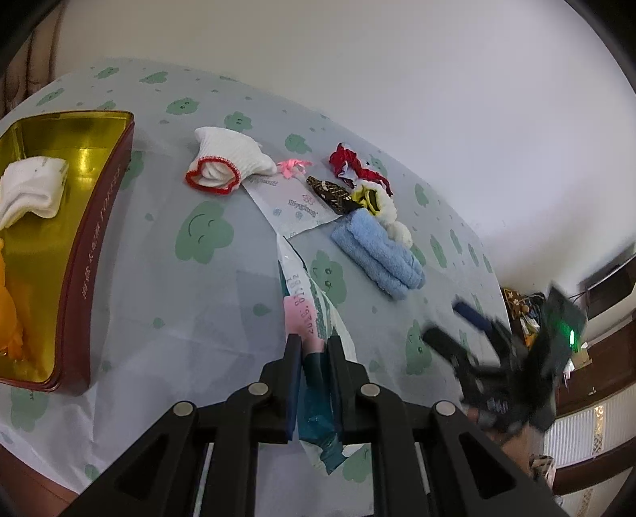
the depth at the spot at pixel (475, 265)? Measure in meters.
0.502 m.
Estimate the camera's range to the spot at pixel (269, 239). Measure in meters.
0.227 m.
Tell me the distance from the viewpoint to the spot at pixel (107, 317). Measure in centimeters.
11.9 cm.
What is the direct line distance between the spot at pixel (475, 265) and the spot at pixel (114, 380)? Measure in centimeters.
64.7 cm.
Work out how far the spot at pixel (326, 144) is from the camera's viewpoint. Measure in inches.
15.5 in.
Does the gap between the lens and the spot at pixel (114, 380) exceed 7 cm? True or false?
True.
